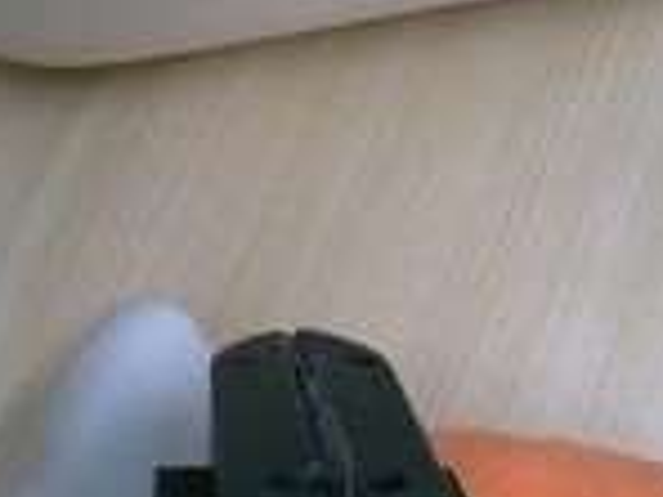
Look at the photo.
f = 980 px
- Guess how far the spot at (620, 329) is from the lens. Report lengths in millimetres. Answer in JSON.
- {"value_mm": 165}
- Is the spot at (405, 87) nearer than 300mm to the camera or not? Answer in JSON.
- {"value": true}
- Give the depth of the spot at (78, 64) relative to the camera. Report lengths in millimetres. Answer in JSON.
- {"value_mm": 154}
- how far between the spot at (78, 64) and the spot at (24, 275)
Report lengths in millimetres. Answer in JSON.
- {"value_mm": 34}
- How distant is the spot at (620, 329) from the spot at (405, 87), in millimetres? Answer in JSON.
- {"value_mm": 55}
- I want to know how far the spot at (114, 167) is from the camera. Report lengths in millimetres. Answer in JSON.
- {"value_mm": 160}
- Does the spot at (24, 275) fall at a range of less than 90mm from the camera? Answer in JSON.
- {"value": false}
